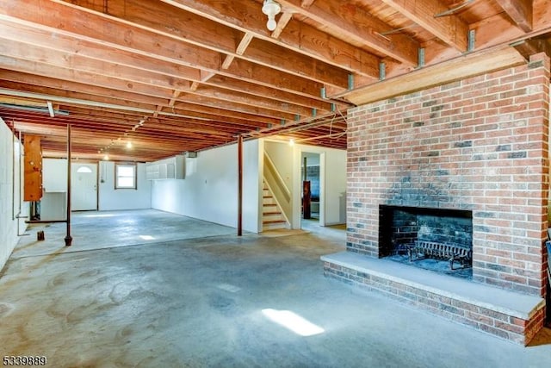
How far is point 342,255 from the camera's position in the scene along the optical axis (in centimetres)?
376

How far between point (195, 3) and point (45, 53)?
6.12ft

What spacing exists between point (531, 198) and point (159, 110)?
4.68 meters

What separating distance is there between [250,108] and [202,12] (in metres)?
2.60

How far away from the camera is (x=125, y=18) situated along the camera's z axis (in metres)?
2.02

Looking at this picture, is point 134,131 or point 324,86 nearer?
point 324,86

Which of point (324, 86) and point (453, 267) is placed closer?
point (453, 267)

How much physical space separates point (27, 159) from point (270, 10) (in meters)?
7.62

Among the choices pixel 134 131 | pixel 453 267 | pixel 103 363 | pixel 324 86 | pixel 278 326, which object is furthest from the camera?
pixel 134 131

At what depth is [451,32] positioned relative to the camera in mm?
2266

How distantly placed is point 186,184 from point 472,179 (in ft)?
32.1

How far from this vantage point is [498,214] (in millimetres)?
2580

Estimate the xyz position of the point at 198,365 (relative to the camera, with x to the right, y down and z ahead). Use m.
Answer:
(-0.53, 1.25, 1.94)

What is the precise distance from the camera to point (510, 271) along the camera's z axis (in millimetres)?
2508

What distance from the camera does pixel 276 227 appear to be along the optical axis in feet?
25.9

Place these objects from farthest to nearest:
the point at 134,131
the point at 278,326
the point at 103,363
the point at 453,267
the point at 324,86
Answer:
the point at 134,131 > the point at 324,86 > the point at 453,267 > the point at 278,326 > the point at 103,363

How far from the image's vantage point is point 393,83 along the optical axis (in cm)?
329

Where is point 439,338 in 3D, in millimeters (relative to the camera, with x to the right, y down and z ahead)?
(1341, 1260, 2297)

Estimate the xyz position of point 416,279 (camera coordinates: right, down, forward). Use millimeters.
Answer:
(1422, 965, 2838)

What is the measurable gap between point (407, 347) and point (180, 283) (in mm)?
2609

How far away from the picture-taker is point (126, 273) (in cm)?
394

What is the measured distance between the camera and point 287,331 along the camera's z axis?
239 cm

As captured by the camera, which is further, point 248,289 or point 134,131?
point 134,131
